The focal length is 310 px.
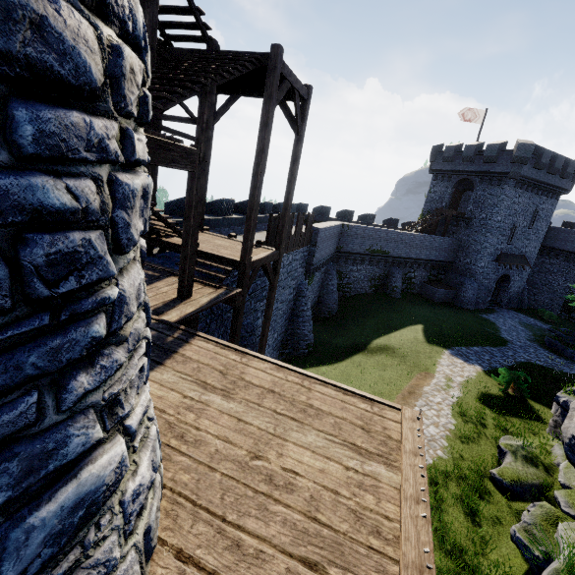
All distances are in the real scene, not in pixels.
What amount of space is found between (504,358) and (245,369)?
23551 mm

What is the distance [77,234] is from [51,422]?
42.1 inches

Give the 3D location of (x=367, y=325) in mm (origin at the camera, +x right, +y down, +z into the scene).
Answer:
(6717, 3197, 26738)

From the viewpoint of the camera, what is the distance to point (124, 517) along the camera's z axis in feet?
7.55

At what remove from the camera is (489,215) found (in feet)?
108

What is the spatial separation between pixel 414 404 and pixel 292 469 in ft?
44.5

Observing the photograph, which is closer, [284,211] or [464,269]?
[284,211]

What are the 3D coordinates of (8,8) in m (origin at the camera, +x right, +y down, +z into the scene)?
(-1.03, -1.03, 1.12)

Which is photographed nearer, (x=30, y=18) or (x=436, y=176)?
(x=30, y=18)

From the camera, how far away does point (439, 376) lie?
61.2ft

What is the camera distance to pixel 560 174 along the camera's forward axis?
33.1 metres

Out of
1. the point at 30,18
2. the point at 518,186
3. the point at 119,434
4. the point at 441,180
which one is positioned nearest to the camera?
the point at 30,18

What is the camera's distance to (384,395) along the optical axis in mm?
17205

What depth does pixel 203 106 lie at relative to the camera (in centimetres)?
670

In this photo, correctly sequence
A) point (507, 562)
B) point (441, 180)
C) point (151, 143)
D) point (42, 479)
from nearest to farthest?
point (42, 479), point (151, 143), point (507, 562), point (441, 180)

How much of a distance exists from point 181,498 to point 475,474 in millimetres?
12583

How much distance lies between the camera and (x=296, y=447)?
4.05 metres

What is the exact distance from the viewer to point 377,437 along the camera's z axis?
14.7 feet

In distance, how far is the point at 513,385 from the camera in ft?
58.7

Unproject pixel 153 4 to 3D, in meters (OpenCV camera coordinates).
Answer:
(-2.92, -6.19, 6.65)

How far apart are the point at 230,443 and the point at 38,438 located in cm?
251

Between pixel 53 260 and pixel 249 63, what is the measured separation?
855 cm

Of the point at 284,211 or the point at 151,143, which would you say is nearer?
the point at 151,143
